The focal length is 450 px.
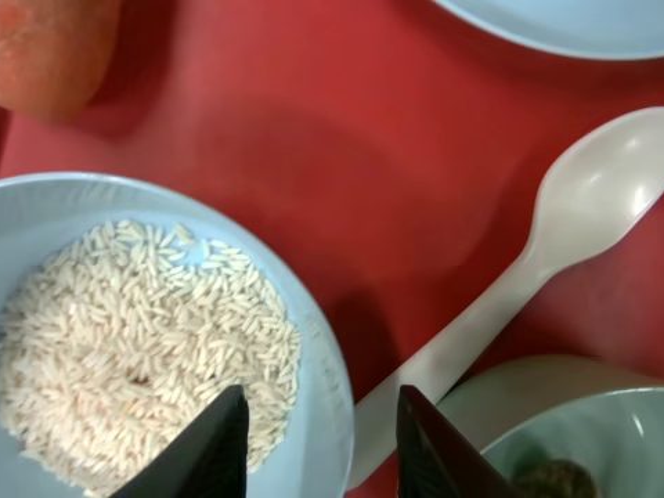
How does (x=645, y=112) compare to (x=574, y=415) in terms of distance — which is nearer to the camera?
(x=645, y=112)

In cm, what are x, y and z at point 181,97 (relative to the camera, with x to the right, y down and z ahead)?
(-4.5, -4.5, 13.3)

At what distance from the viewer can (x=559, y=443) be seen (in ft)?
0.52

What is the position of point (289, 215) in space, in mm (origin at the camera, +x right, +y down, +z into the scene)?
(-13, -11, 141)

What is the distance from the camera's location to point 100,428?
5.15 inches

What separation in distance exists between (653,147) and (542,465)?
103 mm

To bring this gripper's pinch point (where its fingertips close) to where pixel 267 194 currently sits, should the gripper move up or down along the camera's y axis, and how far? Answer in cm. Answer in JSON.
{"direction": "up", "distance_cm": 5.1}

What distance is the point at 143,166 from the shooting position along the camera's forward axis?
0.447 feet

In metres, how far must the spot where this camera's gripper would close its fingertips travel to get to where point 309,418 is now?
0.04

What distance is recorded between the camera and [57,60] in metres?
0.10

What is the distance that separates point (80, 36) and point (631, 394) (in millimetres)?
153

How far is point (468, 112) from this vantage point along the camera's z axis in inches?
5.45

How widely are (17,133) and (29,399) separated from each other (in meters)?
0.08

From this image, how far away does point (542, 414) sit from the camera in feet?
0.34

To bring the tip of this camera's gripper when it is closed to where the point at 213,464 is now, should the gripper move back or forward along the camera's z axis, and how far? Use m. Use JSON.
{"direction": "back", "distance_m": 0.027}

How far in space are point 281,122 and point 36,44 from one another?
0.209ft

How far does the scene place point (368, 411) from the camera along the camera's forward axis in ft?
0.48

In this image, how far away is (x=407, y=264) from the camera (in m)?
0.14

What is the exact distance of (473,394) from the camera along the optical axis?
134 millimetres

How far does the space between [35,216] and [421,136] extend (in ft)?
0.36

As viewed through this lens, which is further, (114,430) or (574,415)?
(574,415)

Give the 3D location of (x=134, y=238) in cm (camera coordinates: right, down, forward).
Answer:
(-5.9, -0.3, 13.2)

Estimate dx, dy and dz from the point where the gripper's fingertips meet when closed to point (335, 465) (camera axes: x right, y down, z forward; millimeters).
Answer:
(3, 21, 18)

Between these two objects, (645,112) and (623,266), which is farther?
(623,266)
